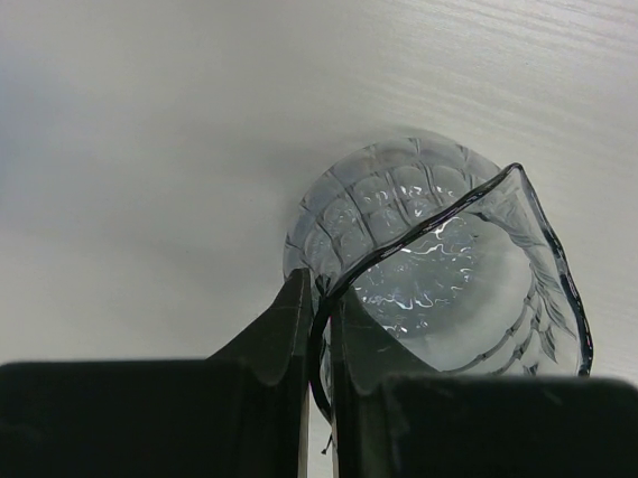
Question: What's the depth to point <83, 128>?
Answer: 19.3 cm.

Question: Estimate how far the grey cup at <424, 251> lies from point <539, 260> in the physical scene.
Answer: 5.2 cm.

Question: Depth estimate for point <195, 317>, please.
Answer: 21.9 cm.

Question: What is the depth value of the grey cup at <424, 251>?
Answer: 18.4 cm.

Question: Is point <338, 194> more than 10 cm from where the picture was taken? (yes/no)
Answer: Yes.

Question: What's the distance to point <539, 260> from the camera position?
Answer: 19.0 cm.

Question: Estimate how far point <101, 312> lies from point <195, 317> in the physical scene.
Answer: 4.8 cm.

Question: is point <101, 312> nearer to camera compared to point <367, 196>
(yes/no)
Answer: No.

